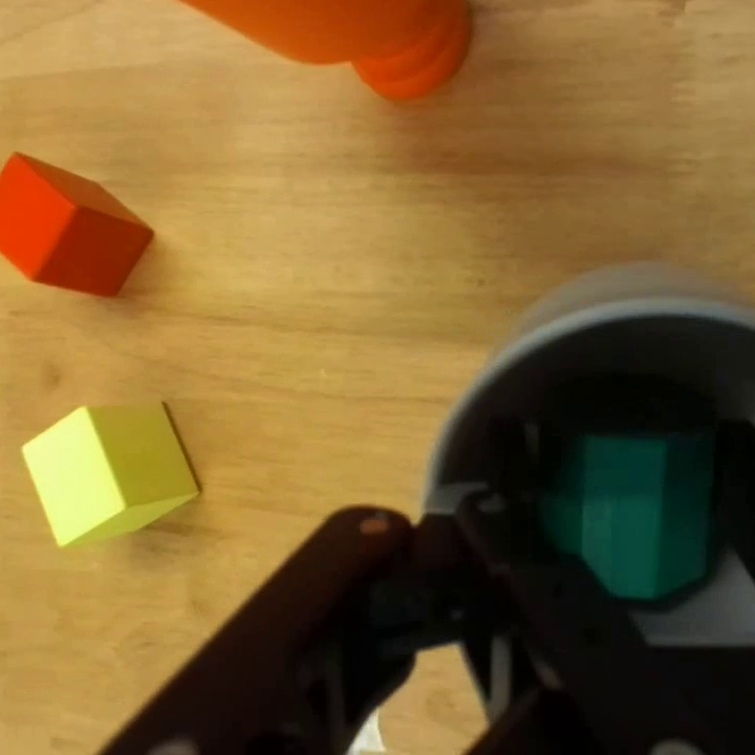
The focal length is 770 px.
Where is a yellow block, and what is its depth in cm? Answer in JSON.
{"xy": [111, 477], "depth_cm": 22.3}
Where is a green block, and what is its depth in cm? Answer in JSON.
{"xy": [630, 516], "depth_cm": 15.4}
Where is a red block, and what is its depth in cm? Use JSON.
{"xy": [64, 227], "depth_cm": 22.8}
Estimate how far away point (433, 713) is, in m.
0.218
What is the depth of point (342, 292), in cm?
23.4
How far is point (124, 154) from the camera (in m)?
0.263
